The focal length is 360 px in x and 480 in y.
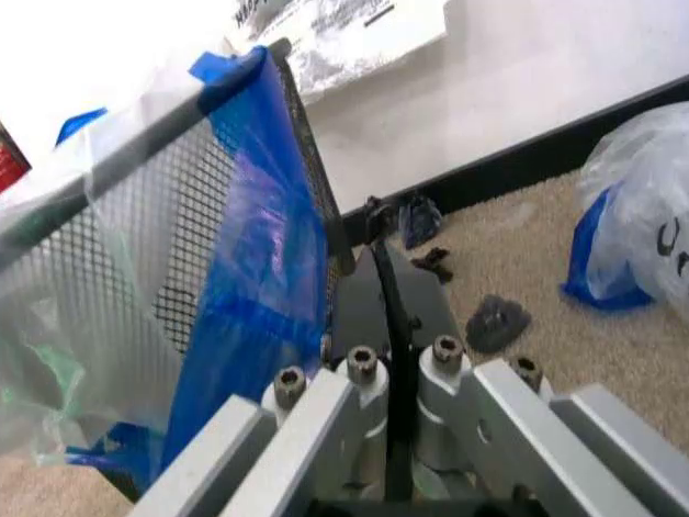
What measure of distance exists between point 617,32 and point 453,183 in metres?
0.223

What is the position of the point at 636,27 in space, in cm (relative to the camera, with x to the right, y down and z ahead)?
(32.7, -19.3, 39.7)

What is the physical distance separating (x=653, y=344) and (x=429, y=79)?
333 millimetres

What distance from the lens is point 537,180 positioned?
0.493 m

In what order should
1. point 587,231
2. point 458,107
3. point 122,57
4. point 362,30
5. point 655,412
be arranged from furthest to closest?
point 122,57, point 458,107, point 362,30, point 587,231, point 655,412

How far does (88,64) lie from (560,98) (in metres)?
0.763

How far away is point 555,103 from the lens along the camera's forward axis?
1.480 ft

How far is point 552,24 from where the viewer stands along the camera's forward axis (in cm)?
41.6

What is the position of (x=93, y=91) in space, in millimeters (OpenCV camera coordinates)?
(-467, -233, 653)

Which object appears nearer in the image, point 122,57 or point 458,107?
point 458,107

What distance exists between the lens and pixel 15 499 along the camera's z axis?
61.1 cm

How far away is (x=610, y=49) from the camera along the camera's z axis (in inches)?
16.21

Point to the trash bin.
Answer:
(158, 204)

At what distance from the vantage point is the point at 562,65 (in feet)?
1.415

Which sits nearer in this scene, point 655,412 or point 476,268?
point 655,412

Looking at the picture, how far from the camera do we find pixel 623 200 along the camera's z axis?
10.89 inches

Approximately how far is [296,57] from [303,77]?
0.019 meters

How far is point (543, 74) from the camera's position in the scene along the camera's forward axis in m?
0.441
